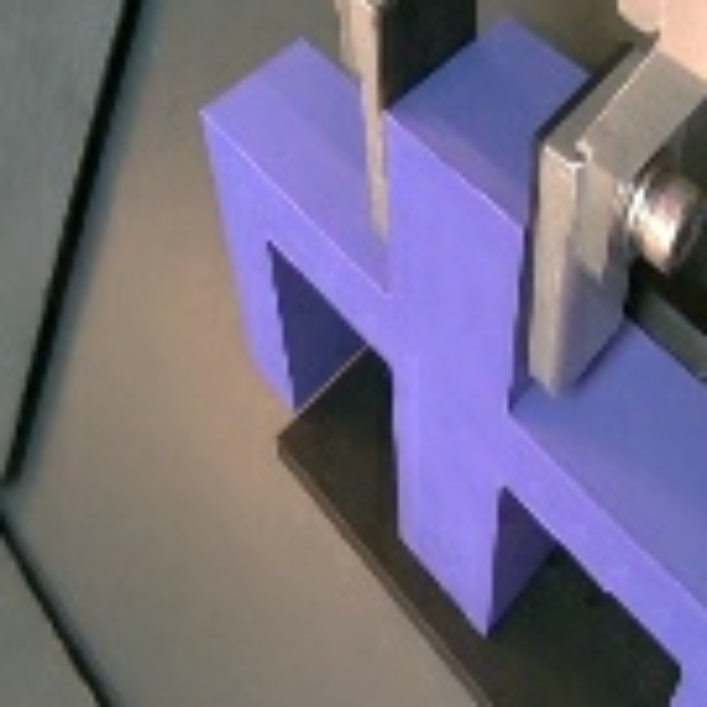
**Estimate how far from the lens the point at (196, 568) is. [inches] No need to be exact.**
12

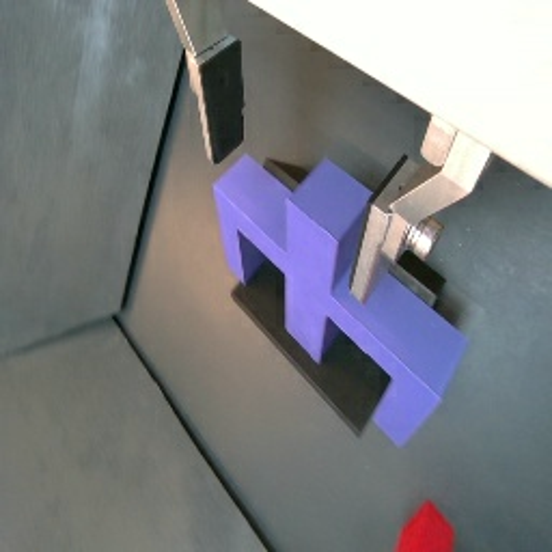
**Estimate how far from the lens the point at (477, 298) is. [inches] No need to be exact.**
8

